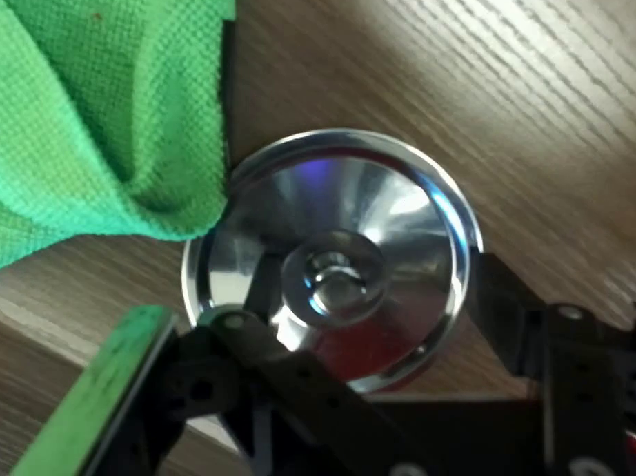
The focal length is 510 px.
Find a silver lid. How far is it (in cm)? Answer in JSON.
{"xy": [348, 209], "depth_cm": 16.0}
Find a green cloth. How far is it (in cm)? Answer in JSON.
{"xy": [38, 139], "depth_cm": 13.0}
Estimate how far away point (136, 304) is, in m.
0.176
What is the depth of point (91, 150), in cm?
12.7
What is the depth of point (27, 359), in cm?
18.0
